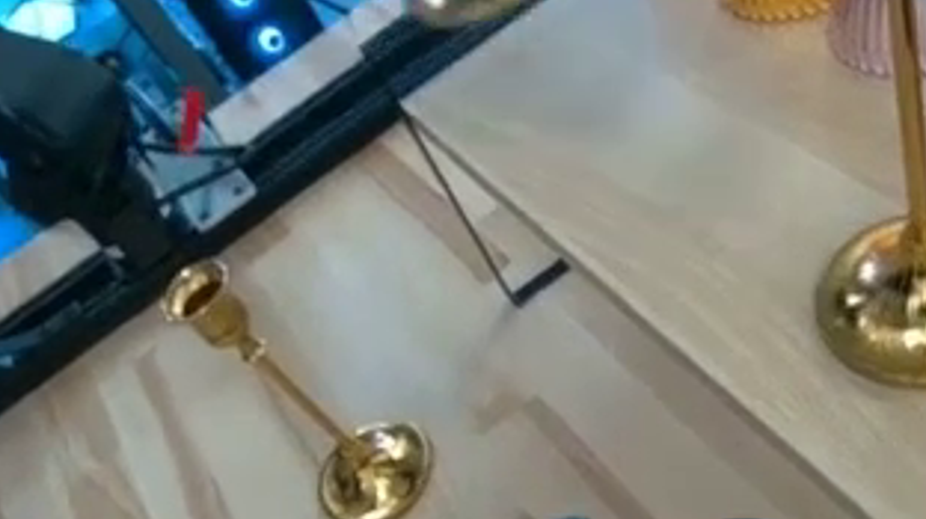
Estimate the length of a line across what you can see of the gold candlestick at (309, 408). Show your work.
Actual size: about 16.6 cm
Edges: (177, 276), (410, 509)
Size in the image = sqrt((410 - 177)^2 + (509 - 276)^2) = 330 px
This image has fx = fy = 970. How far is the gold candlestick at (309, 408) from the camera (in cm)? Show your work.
Depth = focal length * actual size / size in the image = 970 * 16.6 / 330 = 48.8 cm
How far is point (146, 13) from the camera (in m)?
1.610
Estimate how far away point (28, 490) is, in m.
0.621
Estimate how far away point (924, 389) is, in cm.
28.1
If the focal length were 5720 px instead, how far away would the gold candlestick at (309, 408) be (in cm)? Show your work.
Depth = focal length * actual size / size in the image = 5720 * 16.6 / 330 = 287.7 cm
